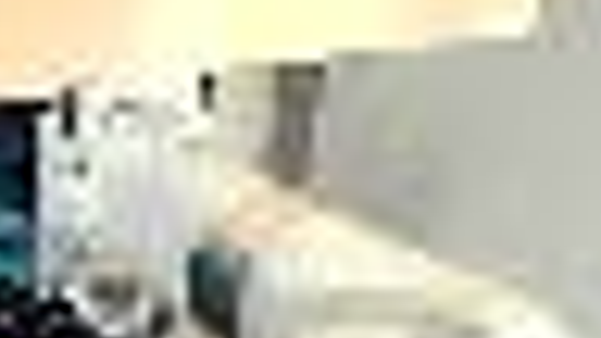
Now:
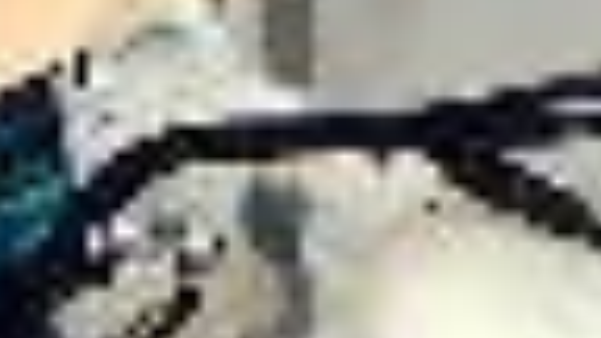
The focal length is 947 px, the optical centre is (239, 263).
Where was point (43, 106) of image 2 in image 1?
[27, 141]
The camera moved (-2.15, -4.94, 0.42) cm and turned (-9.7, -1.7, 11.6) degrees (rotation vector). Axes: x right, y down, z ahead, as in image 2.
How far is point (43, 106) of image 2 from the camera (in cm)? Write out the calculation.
Match in image 1: (27, 141)
Lens distortion: small
With the camera's turn undone = (27, 141) rotated by (9.7, 1.7, -11.6) degrees = (13, 20)
Disparity in y = 20 − 106 = -86 px
Pixels from centre = 20 − 263 = -243 px
Depth = (focal length × move down − pixels from centre × move ahead) / disparity = (947 × (-4.94) − (-243) × 0.42) / (-86) = (-4678.18 − (-102.06)) / (-86) = -4576.12 / (-86) = 53.2 cm
